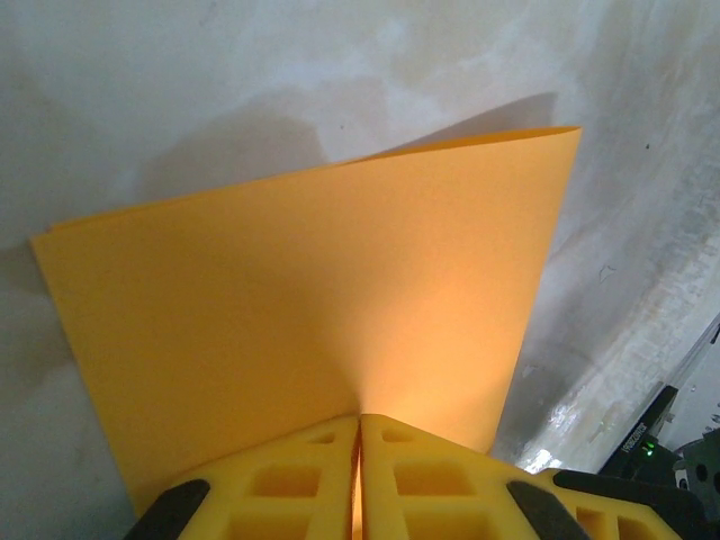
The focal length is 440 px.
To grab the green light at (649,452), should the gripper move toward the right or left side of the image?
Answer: Right
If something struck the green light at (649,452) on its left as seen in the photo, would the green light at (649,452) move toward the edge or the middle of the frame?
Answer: The edge
